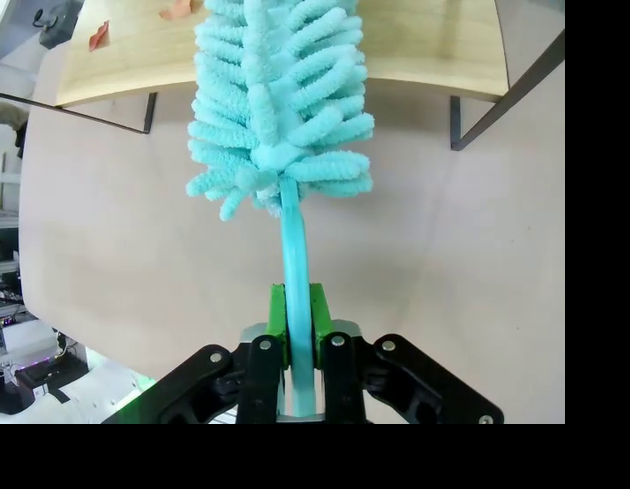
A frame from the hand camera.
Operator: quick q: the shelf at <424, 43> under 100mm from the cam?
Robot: No.
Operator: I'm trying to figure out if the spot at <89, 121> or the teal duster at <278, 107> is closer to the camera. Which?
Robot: teal duster at <278, 107>
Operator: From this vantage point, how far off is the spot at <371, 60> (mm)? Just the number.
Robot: 172
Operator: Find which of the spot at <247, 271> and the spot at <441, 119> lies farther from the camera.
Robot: spot at <247, 271>
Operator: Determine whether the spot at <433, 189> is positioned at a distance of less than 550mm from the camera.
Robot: Yes.
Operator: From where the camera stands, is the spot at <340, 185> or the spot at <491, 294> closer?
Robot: spot at <340, 185>
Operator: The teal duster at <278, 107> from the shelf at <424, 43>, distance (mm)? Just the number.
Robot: 111
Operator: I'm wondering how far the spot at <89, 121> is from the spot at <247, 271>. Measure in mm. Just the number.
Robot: 377
